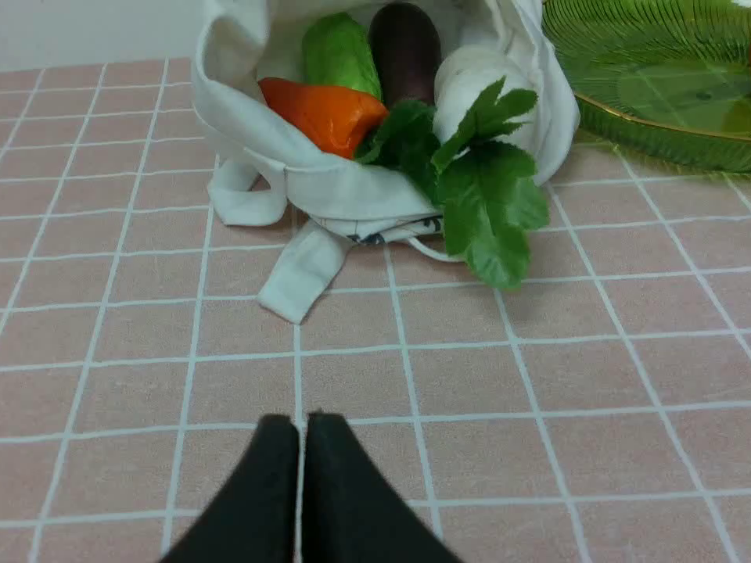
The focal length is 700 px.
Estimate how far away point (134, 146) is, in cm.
45.7
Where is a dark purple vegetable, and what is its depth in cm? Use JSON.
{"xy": [403, 30], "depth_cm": 43.4}
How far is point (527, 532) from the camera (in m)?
0.245
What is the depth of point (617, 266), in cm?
34.2
